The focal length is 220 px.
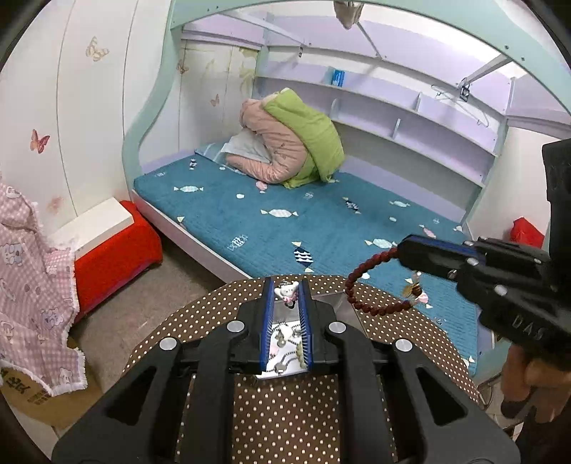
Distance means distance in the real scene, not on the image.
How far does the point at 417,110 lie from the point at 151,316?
1.972m

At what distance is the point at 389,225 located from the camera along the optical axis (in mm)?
1102

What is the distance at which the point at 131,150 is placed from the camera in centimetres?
96.5

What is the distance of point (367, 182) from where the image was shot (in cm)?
152.6

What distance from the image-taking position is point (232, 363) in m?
0.065

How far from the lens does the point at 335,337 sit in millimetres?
73

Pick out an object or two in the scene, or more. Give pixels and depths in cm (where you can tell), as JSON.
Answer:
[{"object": "rounded worktop", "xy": [286, 421]}, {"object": "shallow tray", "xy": [281, 357], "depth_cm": 26.0}, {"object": "small white charm", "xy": [288, 293]}, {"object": "bead bracelet", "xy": [364, 282]}]

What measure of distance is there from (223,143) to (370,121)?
1070mm

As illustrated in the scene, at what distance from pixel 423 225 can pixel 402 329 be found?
3.585ft

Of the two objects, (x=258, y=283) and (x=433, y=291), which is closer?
(x=258, y=283)

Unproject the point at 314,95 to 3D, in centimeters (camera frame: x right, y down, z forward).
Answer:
(21.0, -99.0, 139.5)

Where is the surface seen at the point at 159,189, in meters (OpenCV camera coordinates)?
(-0.678, -0.216, 1.027)

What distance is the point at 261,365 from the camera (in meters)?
0.066

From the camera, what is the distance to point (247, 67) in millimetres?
1384

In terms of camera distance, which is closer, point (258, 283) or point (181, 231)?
point (258, 283)

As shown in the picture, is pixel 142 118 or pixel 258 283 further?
pixel 142 118

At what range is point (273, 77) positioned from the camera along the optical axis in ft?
4.630

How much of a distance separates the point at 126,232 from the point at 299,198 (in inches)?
36.31
